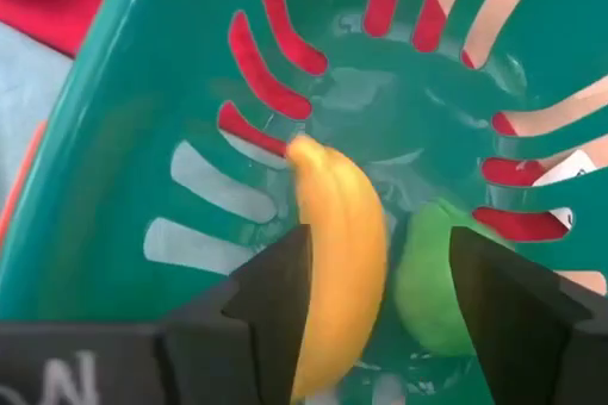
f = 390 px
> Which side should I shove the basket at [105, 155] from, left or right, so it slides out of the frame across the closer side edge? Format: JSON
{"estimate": "right"}
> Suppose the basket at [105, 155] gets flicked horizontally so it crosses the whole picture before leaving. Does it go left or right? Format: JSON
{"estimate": "right"}
